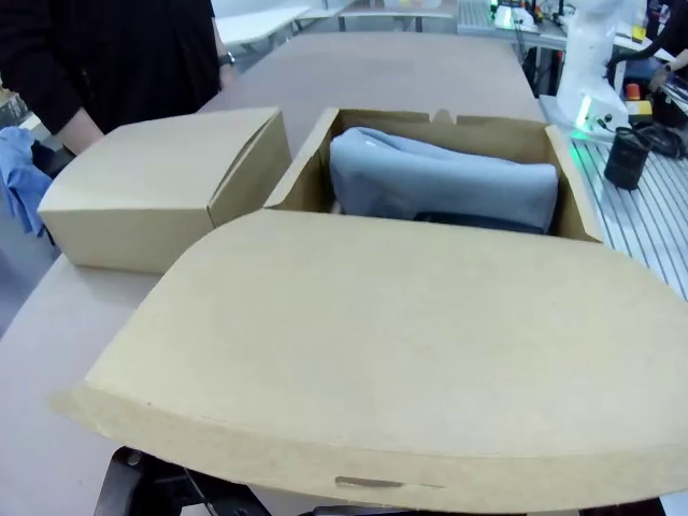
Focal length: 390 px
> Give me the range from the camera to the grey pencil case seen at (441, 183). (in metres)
around 0.305 m
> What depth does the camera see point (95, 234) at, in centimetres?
around 33.4 cm
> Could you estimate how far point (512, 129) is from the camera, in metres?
around 0.360 m
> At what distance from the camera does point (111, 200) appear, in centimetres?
around 30.7 cm
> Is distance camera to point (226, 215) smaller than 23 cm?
no
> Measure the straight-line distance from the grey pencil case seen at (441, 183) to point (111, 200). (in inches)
around 11.4 in
